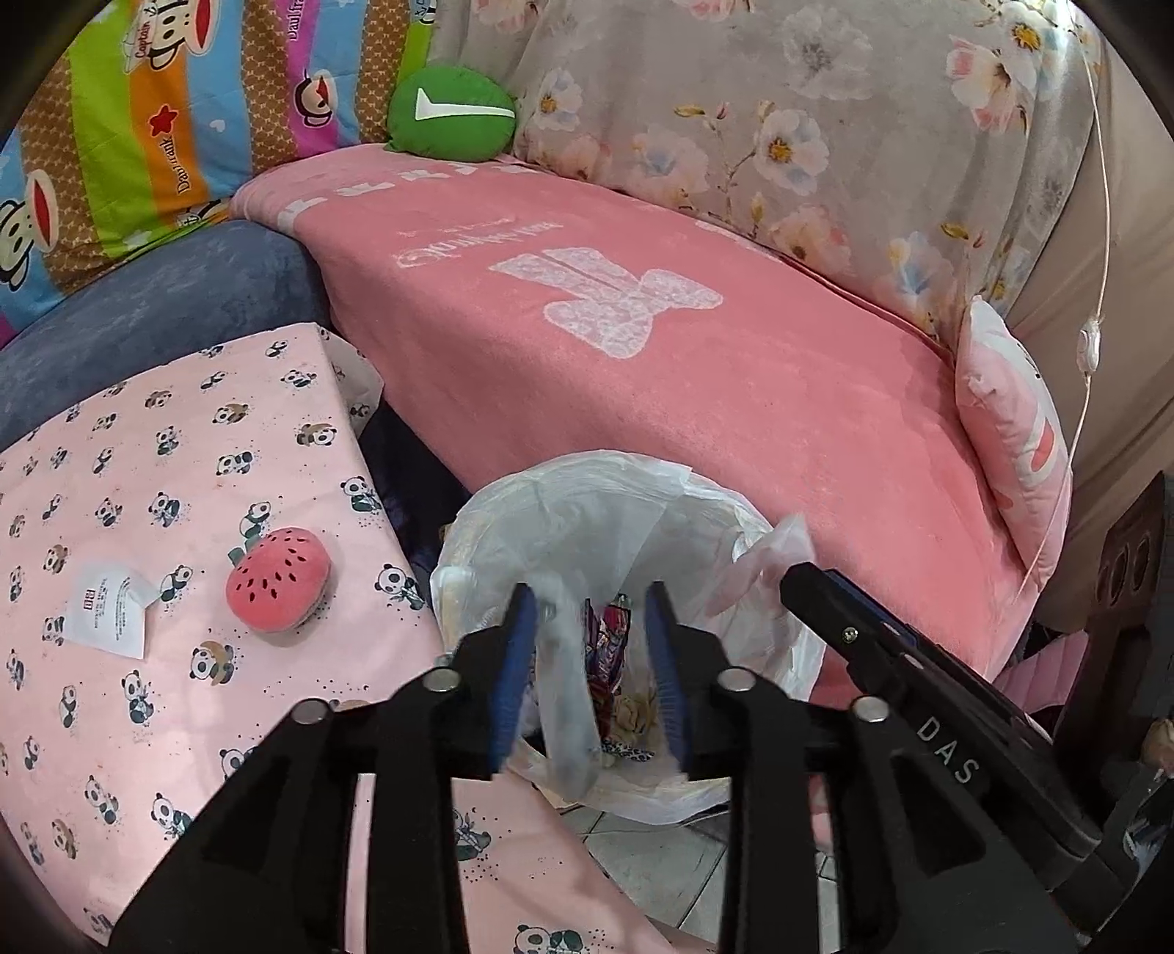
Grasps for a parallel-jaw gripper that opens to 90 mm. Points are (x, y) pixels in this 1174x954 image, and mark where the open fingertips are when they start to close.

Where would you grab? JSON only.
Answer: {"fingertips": [[243, 638], [325, 539]]}

